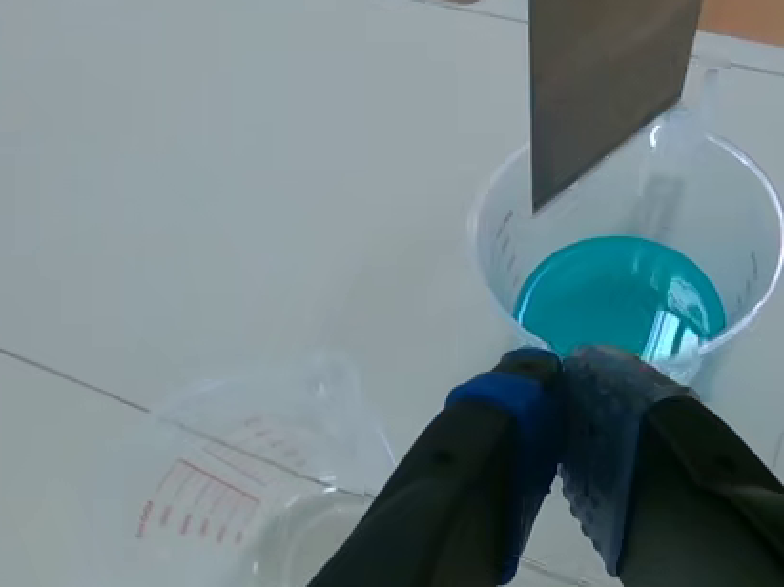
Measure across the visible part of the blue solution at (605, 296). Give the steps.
Actual span ≈ 7.2 cm
Edges: (522, 292), (720, 302)
Span in pixels = √((720 − 522)² + (302 − 292)²) = 198 px
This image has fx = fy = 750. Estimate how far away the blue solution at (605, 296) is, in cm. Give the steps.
Depth = focal length × actual span / span in pixels = 750 × 7.2 / 198 = 27.3 cm
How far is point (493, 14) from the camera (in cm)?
38.4
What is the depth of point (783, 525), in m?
0.078
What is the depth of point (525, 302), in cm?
28.2
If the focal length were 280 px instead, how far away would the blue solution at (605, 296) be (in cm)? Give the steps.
Depth = focal length × actual span / span in pixels = 280 × 7.2 / 198 = 10.2 cm
